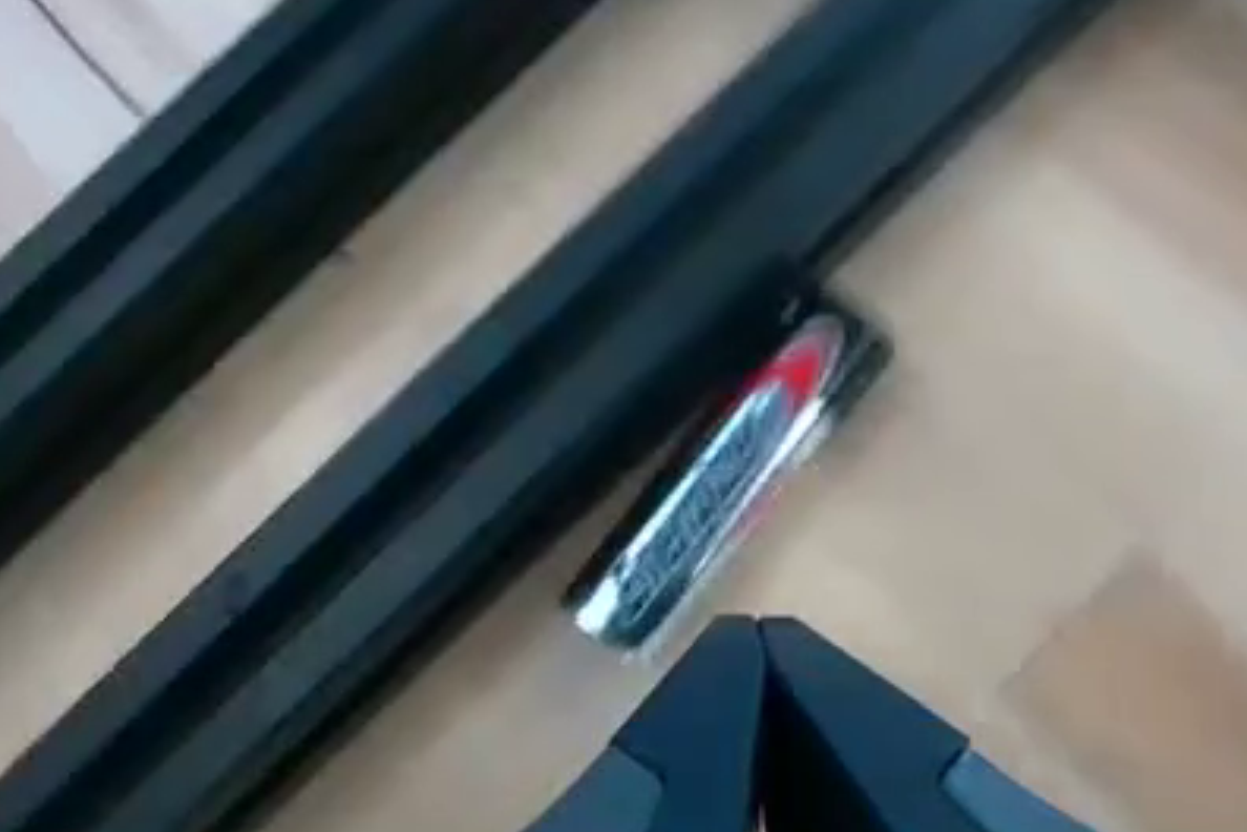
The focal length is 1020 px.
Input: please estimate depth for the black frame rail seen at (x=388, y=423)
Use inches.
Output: Somewhere near 4.7 inches.
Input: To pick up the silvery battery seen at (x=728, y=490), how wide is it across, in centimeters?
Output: About 1.2 centimeters, judging by the image.
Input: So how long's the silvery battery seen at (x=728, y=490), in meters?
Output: close to 0.050 meters
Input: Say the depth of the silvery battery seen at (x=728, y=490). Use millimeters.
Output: The camera is 121 millimeters from the silvery battery seen at (x=728, y=490).
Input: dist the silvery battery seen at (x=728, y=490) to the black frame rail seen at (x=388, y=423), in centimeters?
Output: Around 4.0 centimeters.
